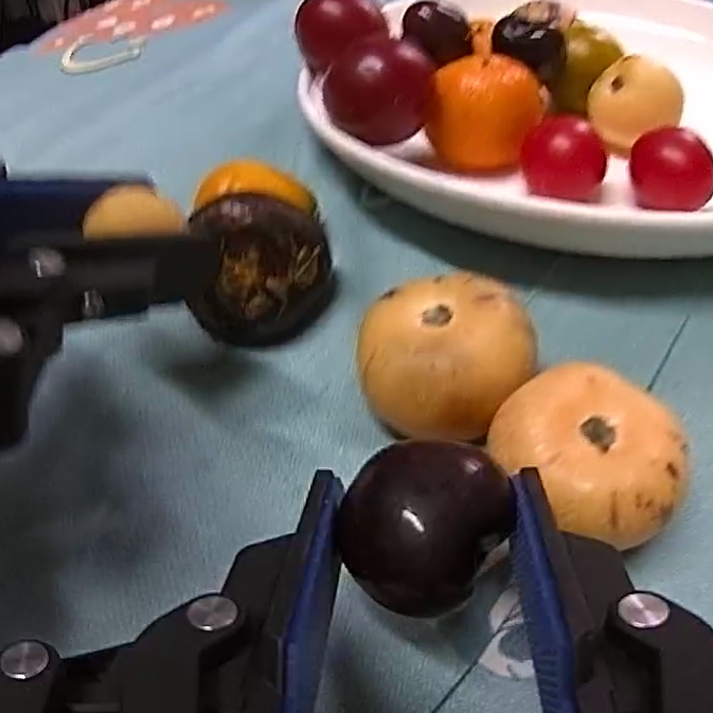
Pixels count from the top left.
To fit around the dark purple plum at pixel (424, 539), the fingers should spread 1.0 in.
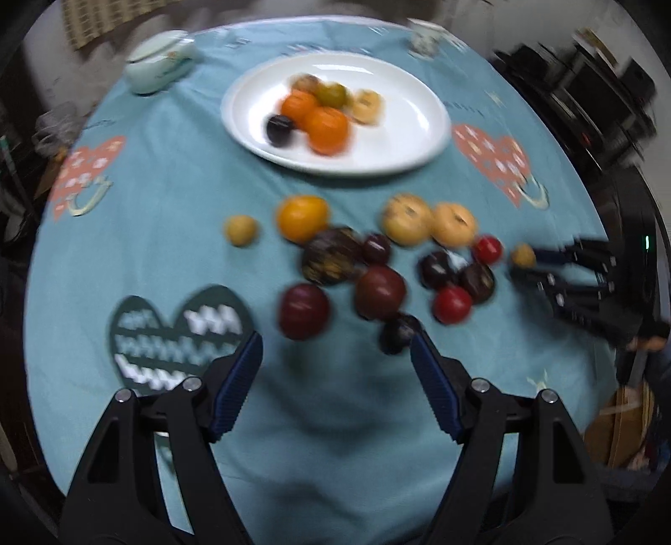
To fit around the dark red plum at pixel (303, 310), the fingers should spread 1.3 in.
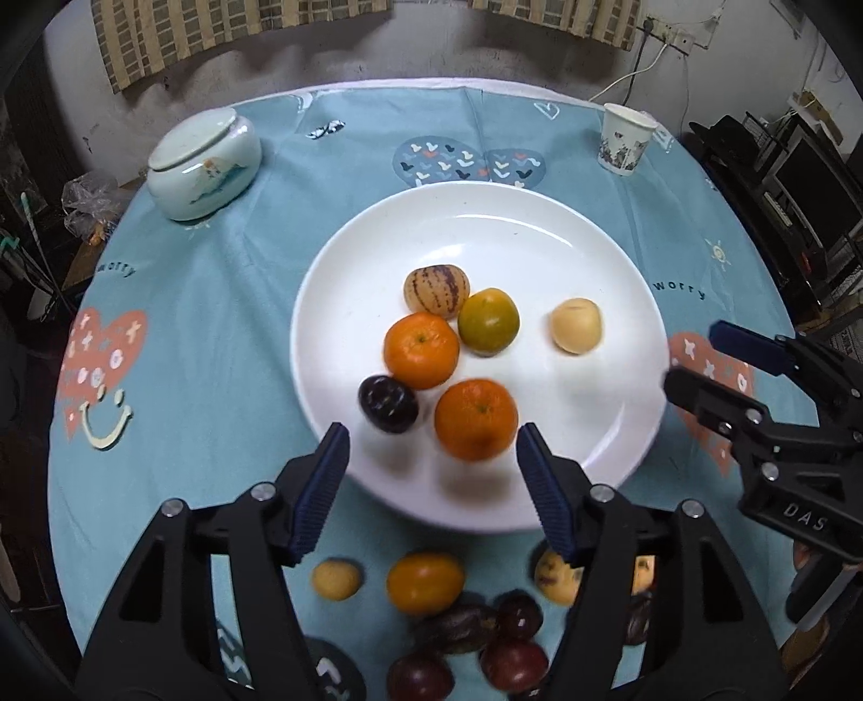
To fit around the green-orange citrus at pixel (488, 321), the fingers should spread 1.6 in.
